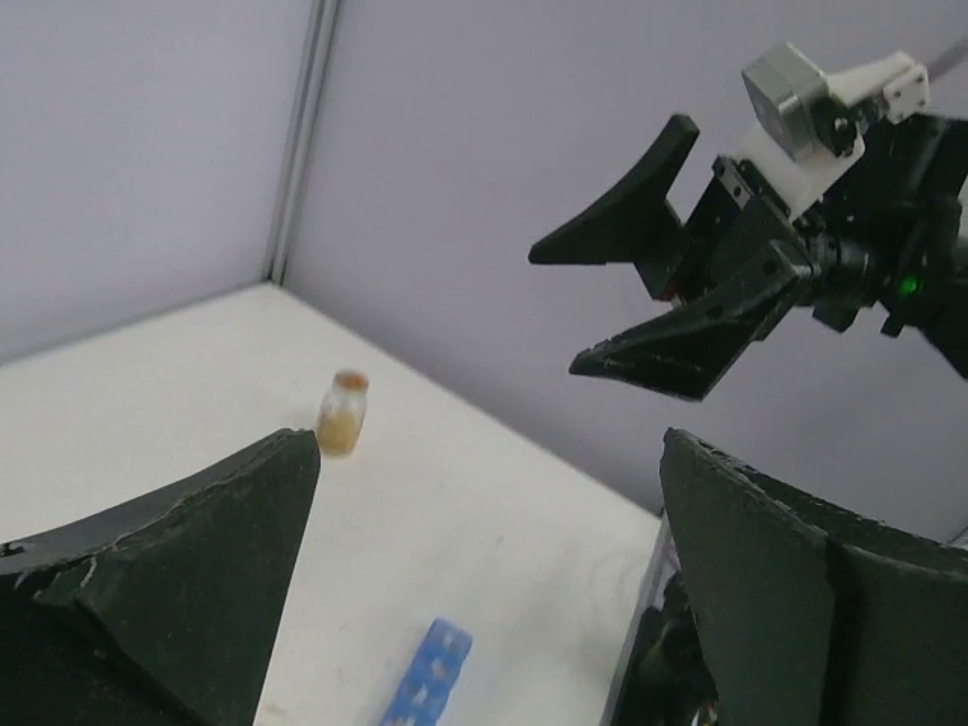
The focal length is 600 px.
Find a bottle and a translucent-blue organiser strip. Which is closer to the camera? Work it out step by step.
Bottle: pixel (344, 404), depth ≈ 65.2 cm
Translucent-blue organiser strip: pixel (421, 696), depth ≈ 47.2 cm
Compare the depths: 47.2 < 65.2
Closer: translucent-blue organiser strip
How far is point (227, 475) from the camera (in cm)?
10.6
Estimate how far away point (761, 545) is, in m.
0.09
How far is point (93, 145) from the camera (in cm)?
62.5
